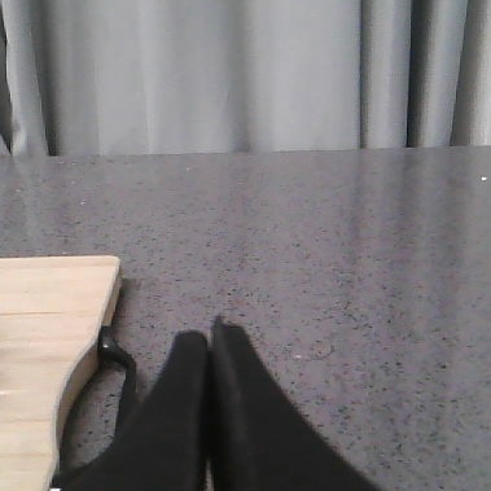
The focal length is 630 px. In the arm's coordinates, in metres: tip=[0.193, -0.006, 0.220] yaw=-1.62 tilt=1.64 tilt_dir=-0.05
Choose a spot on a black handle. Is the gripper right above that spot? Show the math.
Black handle: at (108, 351)
Spot straight below the gripper: below the image
Gap right in the image ≈ -0.054 m
Gap up in the image ≈ 0.167 m
Image right, in the arm's axes = (cos(yaw), sin(yaw)) = (cos(-1.62), sin(-1.62)) = (-0.049, -0.999)
Image up, in the arm's axes = (-sin(yaw), cos(yaw)) = (0.999, -0.049)
Move = gap right × image right + gap up × image up = -0.054 × (-0.049, -0.999) + 0.167 × (0.999, -0.049) = (0.169, 0.046) m
Target = tip + move = (0.193, -0.006) + (0.169, 0.046) = (0.362, 0.040) m
Distance to move = √(0.169² + 0.046²) = 0.175 m
Lined up (within 0.02 m)? 0.175 ≥ 0.02, so no
